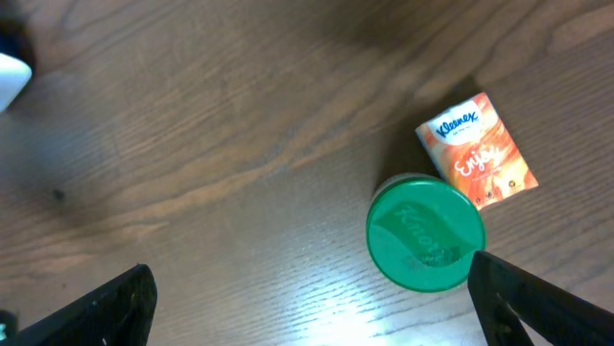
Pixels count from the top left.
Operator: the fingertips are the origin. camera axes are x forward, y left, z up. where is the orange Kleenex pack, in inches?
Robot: (4.8, -4.5, 2.3)
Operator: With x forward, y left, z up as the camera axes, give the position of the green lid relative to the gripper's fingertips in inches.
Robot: (3.0, -2.7, 0.2)
